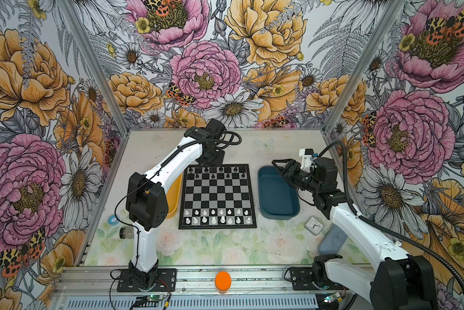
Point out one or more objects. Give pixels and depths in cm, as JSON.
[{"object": "orange round button", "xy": [223, 280], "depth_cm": 67.0}, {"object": "black white chessboard", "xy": [216, 196], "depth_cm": 94.7}, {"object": "teal plastic tray", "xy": [278, 199], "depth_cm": 93.2}, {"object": "aluminium front rail", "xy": [77, 280], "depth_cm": 76.9}, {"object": "small white square clock", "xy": [313, 225], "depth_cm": 86.3}]
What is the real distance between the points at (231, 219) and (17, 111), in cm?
77.9
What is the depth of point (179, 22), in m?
0.847
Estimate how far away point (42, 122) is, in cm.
68.3
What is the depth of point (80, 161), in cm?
88.3
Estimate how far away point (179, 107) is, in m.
1.164
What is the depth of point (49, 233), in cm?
71.2
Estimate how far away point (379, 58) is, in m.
0.883
